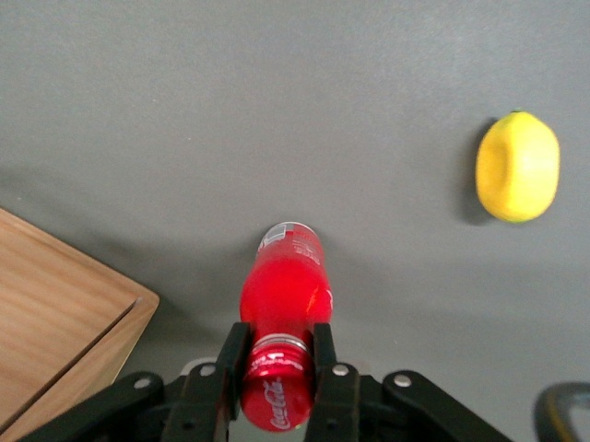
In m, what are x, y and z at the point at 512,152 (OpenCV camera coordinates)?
(0.157, -0.051, 0.260)

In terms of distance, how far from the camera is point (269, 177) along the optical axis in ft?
0.982

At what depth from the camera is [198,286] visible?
12.52 inches

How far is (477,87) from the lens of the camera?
0.289 meters

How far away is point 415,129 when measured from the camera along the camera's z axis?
11.61 inches

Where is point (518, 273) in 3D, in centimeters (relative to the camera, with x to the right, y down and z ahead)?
(20.4, 4.9, 32.7)

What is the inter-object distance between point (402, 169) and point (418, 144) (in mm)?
25

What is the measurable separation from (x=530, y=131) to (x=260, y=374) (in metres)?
0.258

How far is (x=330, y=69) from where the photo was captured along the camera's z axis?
0.282 meters

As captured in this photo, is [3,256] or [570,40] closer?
[3,256]

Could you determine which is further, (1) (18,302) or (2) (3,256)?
(2) (3,256)

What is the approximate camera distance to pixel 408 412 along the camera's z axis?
0.304ft

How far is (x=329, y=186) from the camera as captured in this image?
0.303m

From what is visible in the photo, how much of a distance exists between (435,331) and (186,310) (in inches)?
9.23

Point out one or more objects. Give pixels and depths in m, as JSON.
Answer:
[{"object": "yellow lemon", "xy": [518, 167], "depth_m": 0.257}, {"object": "bottle", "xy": [281, 285], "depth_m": 0.170}]

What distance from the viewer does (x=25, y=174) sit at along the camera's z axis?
0.954 ft

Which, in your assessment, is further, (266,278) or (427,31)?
(427,31)

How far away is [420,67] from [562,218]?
0.617 ft
